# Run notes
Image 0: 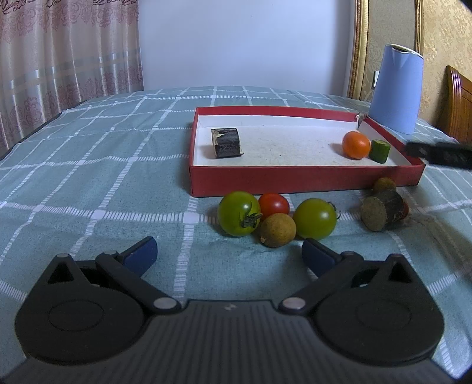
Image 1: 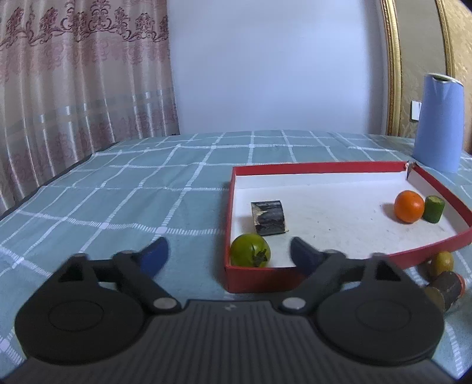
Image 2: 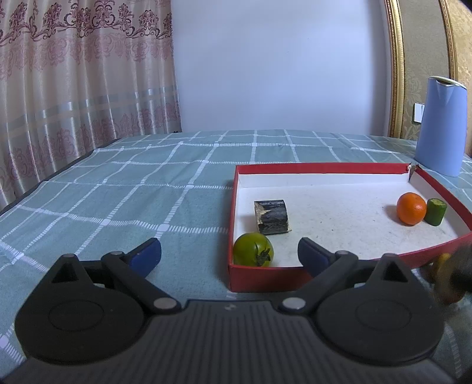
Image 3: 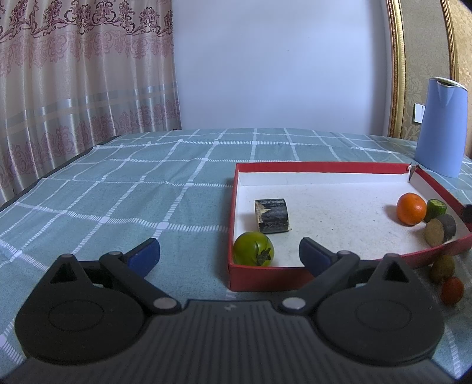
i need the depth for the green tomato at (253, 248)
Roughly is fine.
approximately 16 cm
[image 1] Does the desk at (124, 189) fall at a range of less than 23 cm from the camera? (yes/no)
no
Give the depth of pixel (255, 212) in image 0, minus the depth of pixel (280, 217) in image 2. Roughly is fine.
-5 cm
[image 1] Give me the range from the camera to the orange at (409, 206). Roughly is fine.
approximately 20 cm
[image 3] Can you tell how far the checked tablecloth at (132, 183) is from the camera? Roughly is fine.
approximately 34 cm
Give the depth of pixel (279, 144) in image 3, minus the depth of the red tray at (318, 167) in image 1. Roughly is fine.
19 cm
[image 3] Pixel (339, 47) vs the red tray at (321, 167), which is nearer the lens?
the red tray at (321, 167)
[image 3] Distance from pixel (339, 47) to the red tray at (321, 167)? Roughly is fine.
approximately 93 cm
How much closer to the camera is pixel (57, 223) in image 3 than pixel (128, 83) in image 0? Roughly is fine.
94 cm
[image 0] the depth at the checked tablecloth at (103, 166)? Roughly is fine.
approximately 25 cm
